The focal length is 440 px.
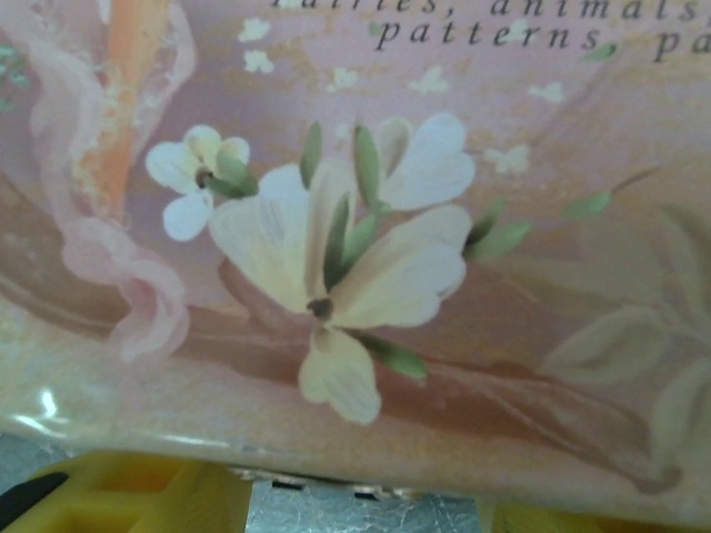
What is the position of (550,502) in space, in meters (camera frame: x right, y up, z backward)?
(0.025, -0.031, -0.056)

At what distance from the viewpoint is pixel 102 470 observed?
66 millimetres

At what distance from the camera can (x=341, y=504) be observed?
4.75 inches

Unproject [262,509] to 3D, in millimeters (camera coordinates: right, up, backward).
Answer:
(-28, -70, -122)

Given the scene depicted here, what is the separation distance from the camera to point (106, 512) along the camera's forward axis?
5.8 cm

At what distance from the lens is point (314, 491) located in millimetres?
122

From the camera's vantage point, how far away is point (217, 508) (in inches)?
2.79

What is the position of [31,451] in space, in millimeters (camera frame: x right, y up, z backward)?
(-99, -57, -130)

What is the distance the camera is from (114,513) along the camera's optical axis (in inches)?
2.27

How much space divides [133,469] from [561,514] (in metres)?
0.07

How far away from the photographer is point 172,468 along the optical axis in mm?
72

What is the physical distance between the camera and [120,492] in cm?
6.0

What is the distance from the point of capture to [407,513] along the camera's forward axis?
119mm
